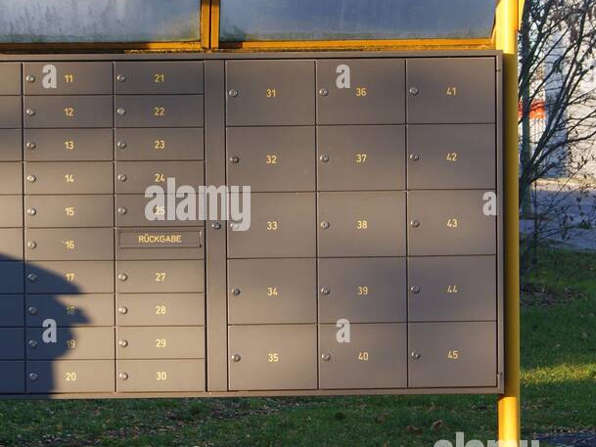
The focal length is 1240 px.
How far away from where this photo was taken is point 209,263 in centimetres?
558

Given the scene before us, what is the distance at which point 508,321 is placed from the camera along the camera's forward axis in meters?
5.72

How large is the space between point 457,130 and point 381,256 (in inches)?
26.1

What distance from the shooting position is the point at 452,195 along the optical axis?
5688mm

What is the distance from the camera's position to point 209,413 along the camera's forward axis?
8.81 meters

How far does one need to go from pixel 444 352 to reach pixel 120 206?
5.26 feet

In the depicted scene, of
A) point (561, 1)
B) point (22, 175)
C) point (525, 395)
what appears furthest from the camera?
point (561, 1)

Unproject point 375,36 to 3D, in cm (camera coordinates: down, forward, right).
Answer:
(-88, 592, 36)

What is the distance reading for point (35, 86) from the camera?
5474mm

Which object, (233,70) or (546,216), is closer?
(233,70)

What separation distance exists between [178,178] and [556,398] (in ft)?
14.7

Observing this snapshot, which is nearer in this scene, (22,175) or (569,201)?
(22,175)

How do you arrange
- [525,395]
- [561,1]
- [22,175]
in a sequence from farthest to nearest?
1. [561,1]
2. [525,395]
3. [22,175]

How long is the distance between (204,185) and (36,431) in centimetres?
316

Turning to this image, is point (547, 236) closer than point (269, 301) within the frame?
No

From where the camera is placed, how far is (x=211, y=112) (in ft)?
18.2

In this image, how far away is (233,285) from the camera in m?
5.58

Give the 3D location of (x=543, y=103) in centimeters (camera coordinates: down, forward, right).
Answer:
(-143, 1508, 291)

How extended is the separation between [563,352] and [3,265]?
6.60 m

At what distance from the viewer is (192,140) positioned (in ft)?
18.2

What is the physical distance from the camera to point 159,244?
5.57 m

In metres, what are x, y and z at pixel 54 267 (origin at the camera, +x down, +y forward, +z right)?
(0.20, 5.50, -1.09)

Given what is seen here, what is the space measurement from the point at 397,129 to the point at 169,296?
1.27 meters
